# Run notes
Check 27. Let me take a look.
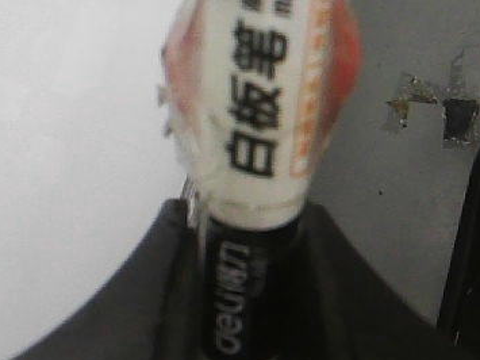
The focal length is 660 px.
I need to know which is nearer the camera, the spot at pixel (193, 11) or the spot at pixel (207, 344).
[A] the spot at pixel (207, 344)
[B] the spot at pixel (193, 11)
[B]

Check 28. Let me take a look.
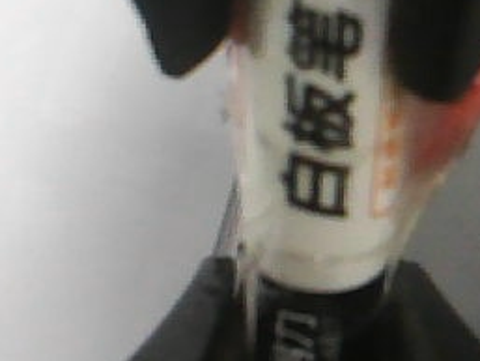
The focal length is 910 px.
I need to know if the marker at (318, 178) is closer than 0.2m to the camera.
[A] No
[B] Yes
[B]

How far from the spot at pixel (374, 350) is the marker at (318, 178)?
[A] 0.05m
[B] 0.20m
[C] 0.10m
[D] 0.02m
[D]

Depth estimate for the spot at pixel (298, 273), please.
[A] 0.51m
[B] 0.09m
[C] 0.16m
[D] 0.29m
[B]

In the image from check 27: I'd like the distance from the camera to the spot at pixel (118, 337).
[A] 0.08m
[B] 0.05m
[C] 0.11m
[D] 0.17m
[A]

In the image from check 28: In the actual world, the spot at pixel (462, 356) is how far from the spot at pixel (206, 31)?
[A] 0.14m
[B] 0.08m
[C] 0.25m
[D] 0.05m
[D]

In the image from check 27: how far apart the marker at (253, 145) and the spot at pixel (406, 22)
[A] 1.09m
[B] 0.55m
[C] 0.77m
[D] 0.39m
[A]

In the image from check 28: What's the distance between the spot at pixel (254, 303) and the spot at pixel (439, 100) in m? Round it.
0.03m.

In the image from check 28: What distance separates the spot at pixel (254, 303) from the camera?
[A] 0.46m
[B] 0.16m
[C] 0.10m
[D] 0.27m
[C]

